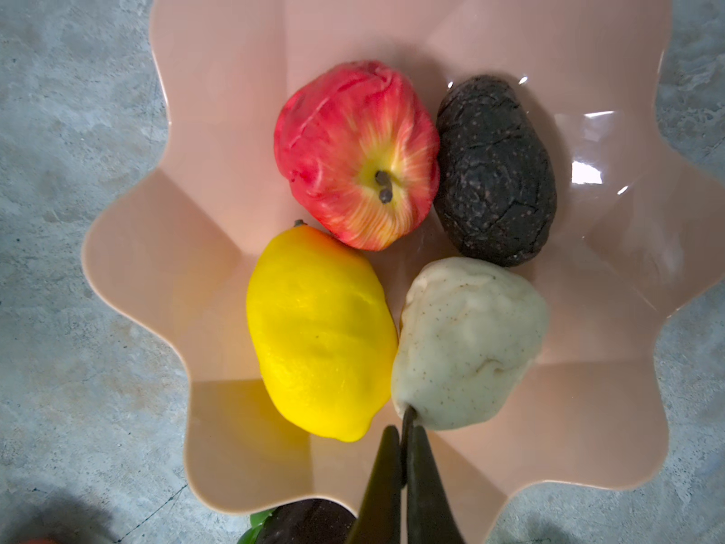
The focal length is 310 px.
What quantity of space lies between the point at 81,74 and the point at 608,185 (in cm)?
29.4

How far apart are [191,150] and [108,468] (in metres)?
0.20

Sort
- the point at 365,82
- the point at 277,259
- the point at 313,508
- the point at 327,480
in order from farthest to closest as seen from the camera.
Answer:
the point at 313,508 > the point at 327,480 > the point at 277,259 > the point at 365,82

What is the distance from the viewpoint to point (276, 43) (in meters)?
0.14

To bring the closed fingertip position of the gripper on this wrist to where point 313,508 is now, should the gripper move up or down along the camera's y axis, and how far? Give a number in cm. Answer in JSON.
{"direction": "down", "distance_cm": 6.7}

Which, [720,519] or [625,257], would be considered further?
[720,519]

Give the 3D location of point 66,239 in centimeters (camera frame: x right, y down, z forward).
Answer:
(-17.2, -1.9, 20.6)

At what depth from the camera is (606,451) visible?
125 mm

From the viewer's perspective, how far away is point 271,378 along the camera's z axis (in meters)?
0.12

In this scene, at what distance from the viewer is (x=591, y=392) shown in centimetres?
13.7

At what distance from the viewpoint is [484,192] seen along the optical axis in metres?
0.12

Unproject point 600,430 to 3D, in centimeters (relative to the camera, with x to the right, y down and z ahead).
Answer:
(11.1, 6.9, 12.9)

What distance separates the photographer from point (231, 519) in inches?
8.17

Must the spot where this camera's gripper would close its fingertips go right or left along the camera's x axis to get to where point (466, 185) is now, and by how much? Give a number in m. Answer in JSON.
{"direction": "right", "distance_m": 0.032}

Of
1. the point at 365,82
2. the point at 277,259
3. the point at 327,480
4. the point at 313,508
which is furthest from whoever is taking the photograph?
the point at 313,508

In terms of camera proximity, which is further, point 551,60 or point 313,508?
point 313,508

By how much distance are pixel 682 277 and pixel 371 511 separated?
0.508 feet

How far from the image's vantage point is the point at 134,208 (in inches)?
5.29

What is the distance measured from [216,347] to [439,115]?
14.0 centimetres

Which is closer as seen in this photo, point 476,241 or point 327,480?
point 476,241

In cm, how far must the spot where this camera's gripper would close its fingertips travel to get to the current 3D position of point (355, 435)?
3.9

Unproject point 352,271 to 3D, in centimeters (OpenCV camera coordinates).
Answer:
(-0.3, 0.0, 12.2)

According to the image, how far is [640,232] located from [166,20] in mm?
216

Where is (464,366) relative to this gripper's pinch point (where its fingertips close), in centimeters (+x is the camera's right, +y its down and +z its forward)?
(2.4, -1.8, 0.9)

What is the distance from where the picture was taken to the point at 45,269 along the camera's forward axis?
8.23 inches

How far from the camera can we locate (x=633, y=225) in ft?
0.42

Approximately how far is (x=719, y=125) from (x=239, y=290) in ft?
0.96
